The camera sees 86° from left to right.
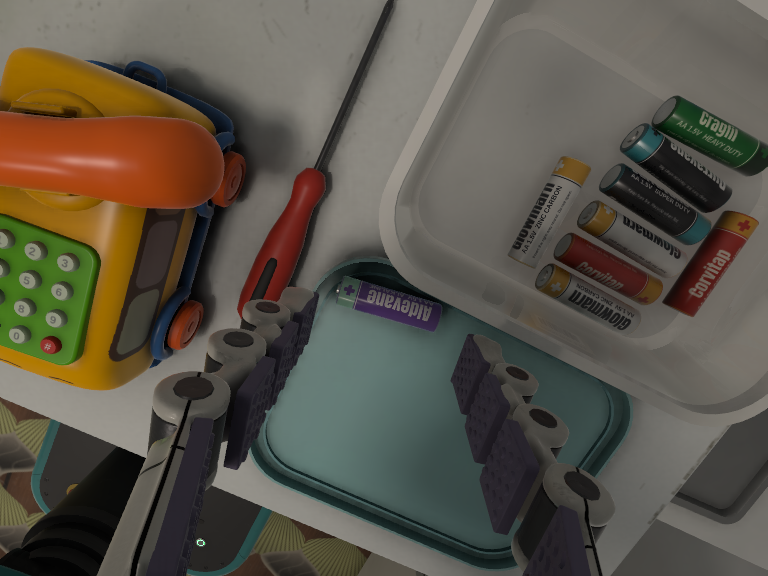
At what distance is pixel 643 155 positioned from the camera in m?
0.175

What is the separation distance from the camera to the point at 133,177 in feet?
0.383

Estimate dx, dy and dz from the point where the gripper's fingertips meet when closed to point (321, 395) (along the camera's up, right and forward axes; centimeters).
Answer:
(-3.1, -3.3, 6.9)

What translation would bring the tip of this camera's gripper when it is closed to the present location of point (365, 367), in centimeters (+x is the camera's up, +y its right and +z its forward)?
(-1.6, -1.0, 6.5)

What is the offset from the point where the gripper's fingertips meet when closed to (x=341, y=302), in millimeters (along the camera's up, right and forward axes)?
(19, -20, 43)

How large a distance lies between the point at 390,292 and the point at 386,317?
0.039 ft

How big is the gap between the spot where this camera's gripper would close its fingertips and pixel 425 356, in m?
0.067

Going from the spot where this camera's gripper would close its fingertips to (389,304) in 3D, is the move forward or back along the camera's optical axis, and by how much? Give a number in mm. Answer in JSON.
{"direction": "forward", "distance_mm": 42}

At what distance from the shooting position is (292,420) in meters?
0.220

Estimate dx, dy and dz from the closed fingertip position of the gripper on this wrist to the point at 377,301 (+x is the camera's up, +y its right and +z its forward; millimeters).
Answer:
(19, -4, 41)

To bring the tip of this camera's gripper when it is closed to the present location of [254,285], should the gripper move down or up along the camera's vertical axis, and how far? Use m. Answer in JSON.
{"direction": "up", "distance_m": 0.026}

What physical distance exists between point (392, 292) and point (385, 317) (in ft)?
0.040

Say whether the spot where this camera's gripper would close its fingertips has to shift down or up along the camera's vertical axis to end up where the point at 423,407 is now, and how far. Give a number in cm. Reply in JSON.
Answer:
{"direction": "down", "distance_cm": 3.8}

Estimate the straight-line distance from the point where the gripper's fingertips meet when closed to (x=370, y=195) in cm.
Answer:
8.3

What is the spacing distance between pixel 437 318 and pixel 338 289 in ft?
0.158

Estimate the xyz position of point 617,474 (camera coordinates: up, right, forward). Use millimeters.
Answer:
(-104, 130, 229)

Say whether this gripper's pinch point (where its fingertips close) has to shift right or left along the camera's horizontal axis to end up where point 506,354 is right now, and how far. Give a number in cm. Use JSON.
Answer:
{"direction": "right", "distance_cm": 6.2}

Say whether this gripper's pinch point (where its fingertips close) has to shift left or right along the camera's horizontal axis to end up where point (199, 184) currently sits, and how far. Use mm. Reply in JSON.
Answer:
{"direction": "left", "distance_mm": 59}

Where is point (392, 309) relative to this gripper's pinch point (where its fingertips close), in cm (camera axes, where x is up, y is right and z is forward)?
(1.5, 0.3, 4.2)

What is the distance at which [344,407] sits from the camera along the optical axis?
0.218 metres
